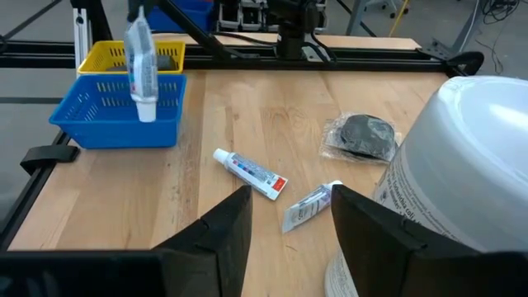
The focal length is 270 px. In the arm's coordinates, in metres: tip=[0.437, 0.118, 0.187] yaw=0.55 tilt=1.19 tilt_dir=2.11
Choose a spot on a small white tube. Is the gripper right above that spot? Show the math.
Small white tube: pixel (141, 66)
Going straight down, the gripper lands: below the image
Error right in the image ≈ -0.116 m
Error up in the image ≈ 0.145 m
Image right, in the arm's axes = (cos(yaw), sin(yaw)) = (cos(0.55), sin(0.55)) = (0.853, 0.523)
Image up, in the arm's axes = (-sin(yaw), cos(yaw)) = (-0.523, 0.853)
Move = error right × image right + error up × image up = -0.116 × (0.853, 0.523) + 0.145 × (-0.523, 0.853) = (-0.175, 0.063) m
Goal = tip + move = (0.437, 0.118) + (-0.175, 0.063) = (0.262, 0.181) m
Length of the move = √((-0.175)² + 0.063²) = 0.186 m
Lined up (within 0.02 m)? 0.186 ≥ 0.02, so no
